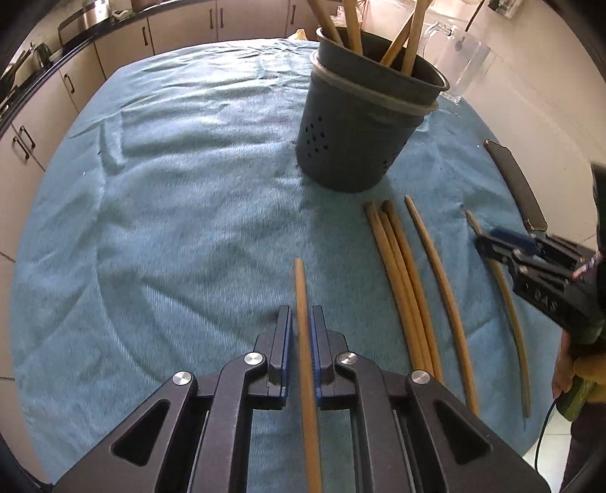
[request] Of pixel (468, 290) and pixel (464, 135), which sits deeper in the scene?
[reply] Pixel (464, 135), I'd say.
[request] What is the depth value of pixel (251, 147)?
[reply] 17.2 centimetres.
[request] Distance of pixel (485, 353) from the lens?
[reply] The depth is 13.4 centimetres.
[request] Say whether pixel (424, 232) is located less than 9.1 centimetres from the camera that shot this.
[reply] no
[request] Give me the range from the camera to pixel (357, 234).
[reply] I'd estimate 15.5 centimetres.
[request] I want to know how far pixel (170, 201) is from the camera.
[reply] Roughly 14.4 centimetres.
